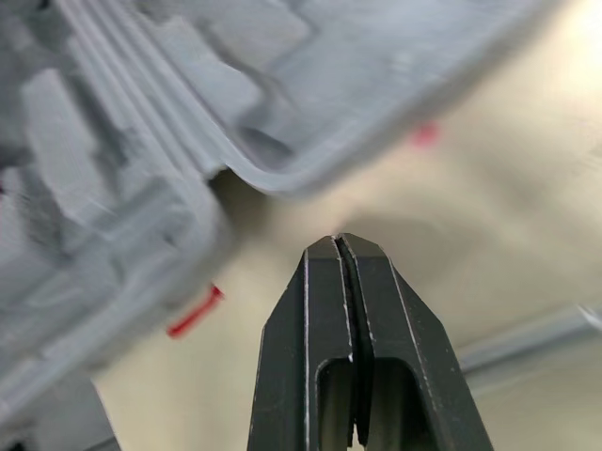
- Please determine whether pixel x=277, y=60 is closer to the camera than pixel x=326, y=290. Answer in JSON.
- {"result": false}
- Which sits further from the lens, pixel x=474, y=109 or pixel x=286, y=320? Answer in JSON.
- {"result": "pixel x=474, y=109"}
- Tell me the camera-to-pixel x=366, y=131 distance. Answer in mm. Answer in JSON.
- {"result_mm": 96}
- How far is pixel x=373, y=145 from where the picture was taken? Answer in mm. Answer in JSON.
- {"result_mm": 101}
